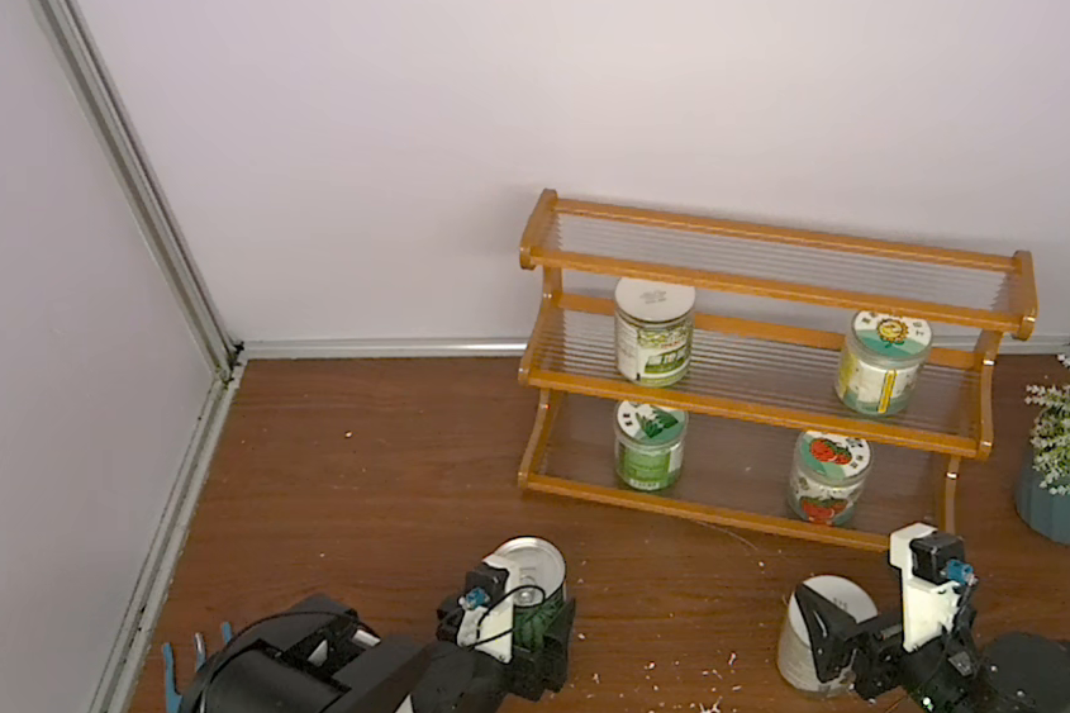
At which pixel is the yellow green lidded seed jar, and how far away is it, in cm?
(884, 361), 90.4 cm
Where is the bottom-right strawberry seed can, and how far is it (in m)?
(826, 488), 0.987 m
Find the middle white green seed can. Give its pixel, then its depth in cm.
(654, 317), 91.9 cm
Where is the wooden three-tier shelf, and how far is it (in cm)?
(776, 381), 99.0 cm
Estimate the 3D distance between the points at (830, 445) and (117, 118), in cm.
84.2
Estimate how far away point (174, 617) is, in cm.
100.1
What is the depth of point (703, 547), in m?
1.038
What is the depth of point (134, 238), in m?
1.083
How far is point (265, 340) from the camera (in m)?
1.284
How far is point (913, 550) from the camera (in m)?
0.683
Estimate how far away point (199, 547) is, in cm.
107.0
